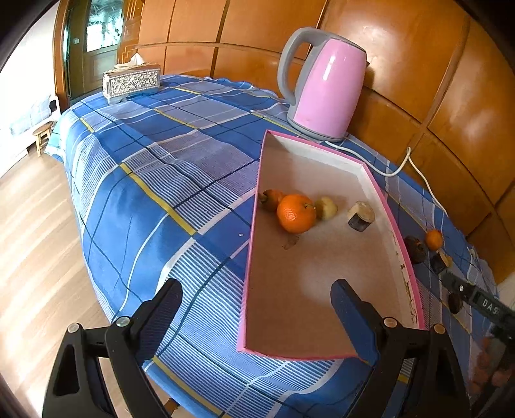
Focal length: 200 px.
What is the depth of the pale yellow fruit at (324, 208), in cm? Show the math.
True span ≈ 2.5 cm
Opposite edges: (318, 199), (331, 218)
Span in pixels = √((331 − 318)² + (218 − 199)²) = 23 px
Distance from the camera = focal length × true span ÷ span in pixels = 200 × 2.5 ÷ 23 = 21.7 cm
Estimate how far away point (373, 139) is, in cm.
45.6
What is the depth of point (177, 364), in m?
0.152
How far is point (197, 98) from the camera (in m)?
0.422
